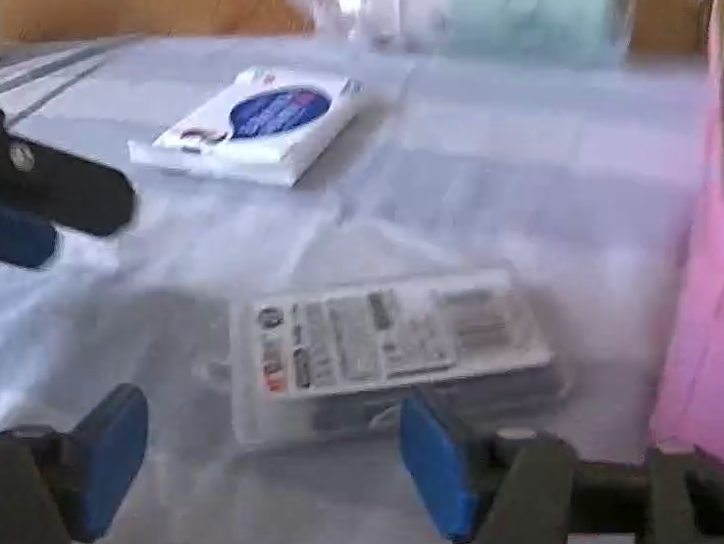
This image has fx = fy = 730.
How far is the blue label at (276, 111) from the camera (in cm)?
33.2
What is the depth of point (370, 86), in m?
0.381
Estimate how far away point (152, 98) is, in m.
0.405
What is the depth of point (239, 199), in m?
0.284
